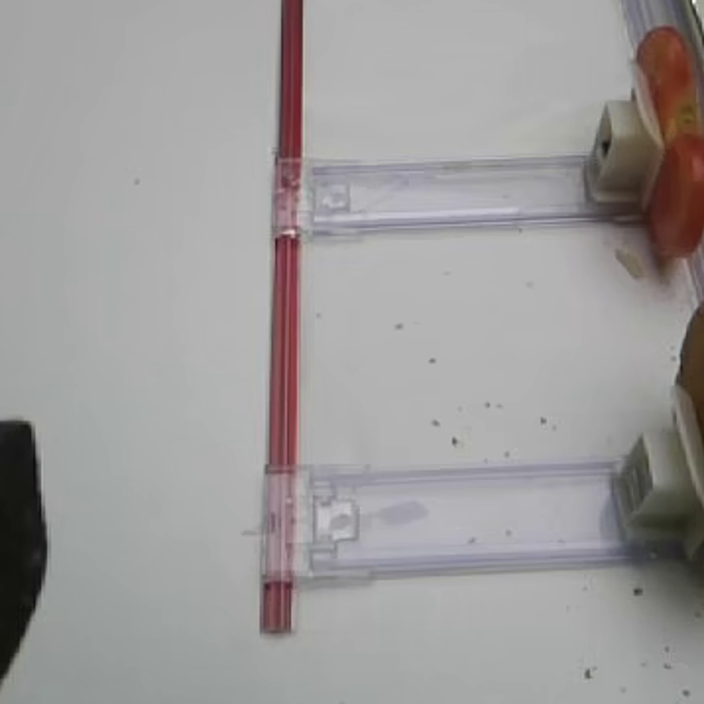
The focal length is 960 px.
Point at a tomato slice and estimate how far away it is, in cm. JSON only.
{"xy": [677, 217], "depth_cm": 34.9}
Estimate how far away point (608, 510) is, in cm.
33.2
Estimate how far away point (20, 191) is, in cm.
41.3
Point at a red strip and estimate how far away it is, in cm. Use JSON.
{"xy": [284, 386], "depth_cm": 36.1}
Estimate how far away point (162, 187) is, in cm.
41.3
